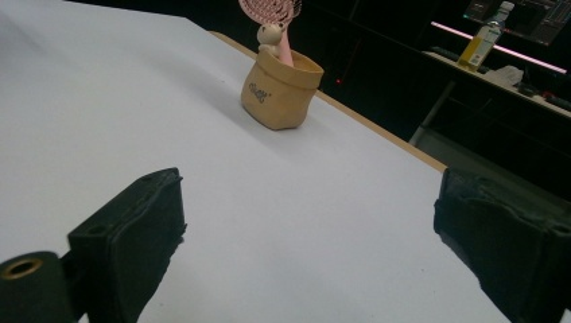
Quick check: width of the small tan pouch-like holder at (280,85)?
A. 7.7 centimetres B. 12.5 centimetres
A.
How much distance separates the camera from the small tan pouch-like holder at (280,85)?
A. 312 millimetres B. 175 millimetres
A.
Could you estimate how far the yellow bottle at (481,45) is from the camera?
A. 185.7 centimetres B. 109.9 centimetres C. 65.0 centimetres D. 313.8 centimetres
B.
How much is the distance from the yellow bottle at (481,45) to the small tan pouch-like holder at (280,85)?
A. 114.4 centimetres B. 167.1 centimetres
A.
